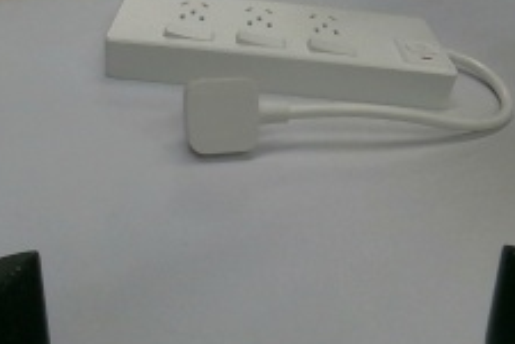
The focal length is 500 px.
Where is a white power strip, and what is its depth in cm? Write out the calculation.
Position in the image: (314, 51)
Edge pixels: (110, 31), (453, 65)
Size in the image = √((453 − 110)² + (65 − 31)²) = 345 px
True size ≈ 21.3 cm
Distance = focal length × true size ÷ size in the image = 500 × 21.3 ÷ 345 = 30.9 cm
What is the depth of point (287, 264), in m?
0.21
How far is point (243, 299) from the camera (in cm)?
19.7
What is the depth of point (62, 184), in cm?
23.6
